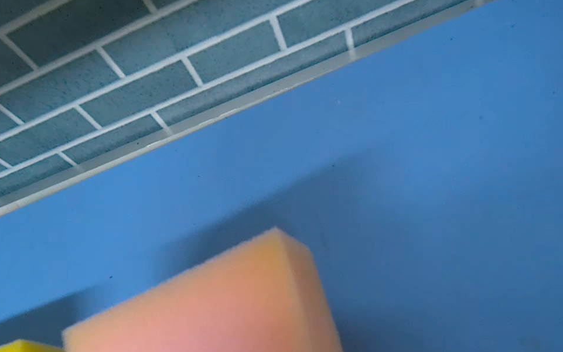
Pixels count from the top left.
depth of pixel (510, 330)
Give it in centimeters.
11.0 cm, roughly.
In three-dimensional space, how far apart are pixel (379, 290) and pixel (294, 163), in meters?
Just about 0.062 m.
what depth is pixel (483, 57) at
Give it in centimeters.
Roughly 16.4 cm.
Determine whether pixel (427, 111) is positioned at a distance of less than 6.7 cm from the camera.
no
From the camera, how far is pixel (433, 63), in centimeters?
Close to 17.0 cm.
